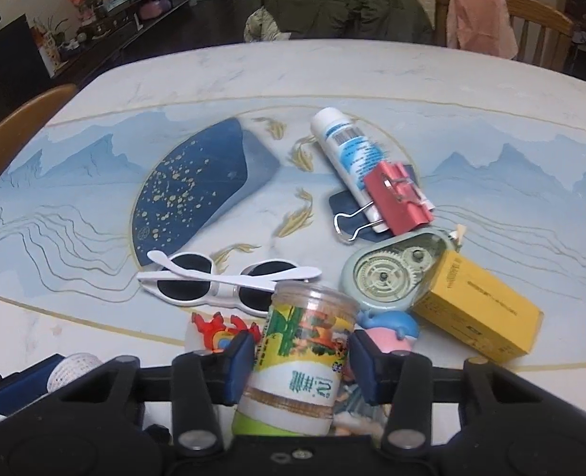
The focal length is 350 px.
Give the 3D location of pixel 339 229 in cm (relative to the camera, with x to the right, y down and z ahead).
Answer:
(3.3, -0.6, 25.1)

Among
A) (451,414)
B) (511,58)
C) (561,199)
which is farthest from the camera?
(511,58)

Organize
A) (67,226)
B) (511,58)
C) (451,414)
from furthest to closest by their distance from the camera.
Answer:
1. (511,58)
2. (67,226)
3. (451,414)

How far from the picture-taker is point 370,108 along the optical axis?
34.7 centimetres

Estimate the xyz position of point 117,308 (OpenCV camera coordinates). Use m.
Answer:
(-0.127, 0.049, 0.230)

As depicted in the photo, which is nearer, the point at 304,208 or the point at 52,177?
the point at 304,208

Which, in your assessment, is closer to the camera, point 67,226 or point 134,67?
point 67,226

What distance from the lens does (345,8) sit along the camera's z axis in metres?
0.950

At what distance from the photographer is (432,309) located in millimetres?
175

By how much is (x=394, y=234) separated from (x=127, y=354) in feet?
0.647

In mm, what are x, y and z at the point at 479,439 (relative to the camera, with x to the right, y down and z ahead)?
(33, 36, 49)

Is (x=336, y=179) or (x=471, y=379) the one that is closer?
(x=471, y=379)

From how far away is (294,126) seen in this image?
1.109ft

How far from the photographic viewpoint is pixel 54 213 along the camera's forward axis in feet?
1.013

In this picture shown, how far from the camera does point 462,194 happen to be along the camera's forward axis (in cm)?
26.1

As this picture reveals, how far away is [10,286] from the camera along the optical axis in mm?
257

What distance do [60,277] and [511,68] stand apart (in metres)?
0.612

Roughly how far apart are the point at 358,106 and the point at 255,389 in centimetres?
31.0

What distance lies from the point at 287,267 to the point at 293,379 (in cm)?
11.6

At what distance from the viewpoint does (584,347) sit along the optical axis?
0.169 m

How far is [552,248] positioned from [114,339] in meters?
0.328

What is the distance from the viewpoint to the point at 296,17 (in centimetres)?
99.0

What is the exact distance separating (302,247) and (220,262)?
0.059 metres
